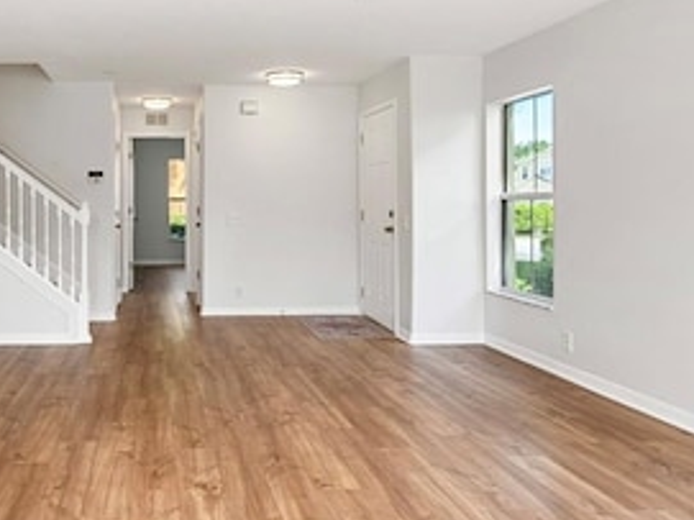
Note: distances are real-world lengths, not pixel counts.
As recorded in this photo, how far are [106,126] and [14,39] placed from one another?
2189 mm

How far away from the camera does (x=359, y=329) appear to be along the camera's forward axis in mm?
7150

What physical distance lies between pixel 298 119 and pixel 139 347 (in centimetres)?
310

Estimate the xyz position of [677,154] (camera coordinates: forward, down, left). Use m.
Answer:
(4.46, -0.60, -1.71)

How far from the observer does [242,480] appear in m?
3.31

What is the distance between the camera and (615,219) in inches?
195

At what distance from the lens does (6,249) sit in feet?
19.1

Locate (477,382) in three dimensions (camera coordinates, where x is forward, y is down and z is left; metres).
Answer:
(5.31, 0.80, -0.80)

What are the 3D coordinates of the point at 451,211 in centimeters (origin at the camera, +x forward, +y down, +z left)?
(650, -43, -81)

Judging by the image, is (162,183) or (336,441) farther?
(162,183)

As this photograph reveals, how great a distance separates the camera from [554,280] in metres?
5.68

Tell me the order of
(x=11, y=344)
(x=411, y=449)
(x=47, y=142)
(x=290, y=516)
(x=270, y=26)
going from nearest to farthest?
1. (x=290, y=516)
2. (x=411, y=449)
3. (x=270, y=26)
4. (x=11, y=344)
5. (x=47, y=142)

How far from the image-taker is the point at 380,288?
7.42 metres

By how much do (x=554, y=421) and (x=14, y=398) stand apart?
3.16 metres

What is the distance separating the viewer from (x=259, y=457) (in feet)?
11.9

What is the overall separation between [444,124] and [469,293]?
4.75 ft

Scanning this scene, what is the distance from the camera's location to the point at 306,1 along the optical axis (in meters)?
4.35

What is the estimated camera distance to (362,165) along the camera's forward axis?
7764 millimetres

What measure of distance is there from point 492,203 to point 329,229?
78.6 inches

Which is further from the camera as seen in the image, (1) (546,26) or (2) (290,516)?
(1) (546,26)

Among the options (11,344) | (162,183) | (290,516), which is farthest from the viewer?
(162,183)

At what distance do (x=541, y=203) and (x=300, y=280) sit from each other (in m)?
2.83

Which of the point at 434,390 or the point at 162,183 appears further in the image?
the point at 162,183
